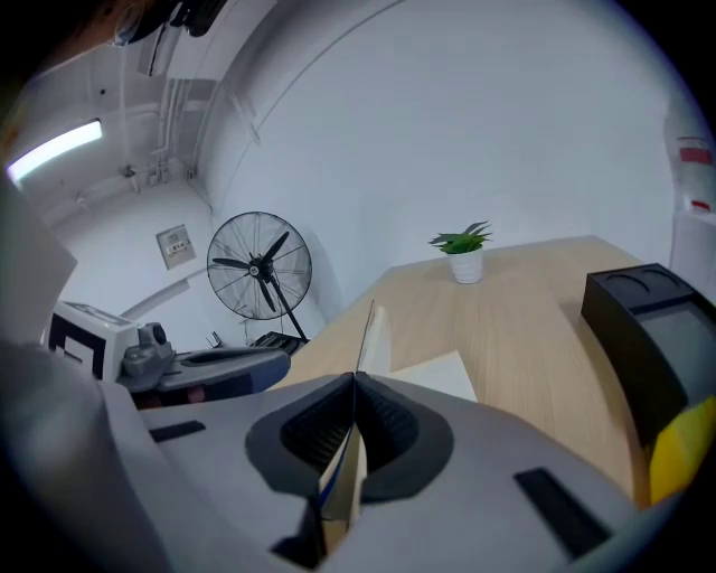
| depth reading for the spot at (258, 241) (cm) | 99.8 |
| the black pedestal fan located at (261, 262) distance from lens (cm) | 102.2 |
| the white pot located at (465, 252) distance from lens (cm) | 41.5 |
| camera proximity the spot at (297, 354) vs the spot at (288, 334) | spot at (297, 354) |
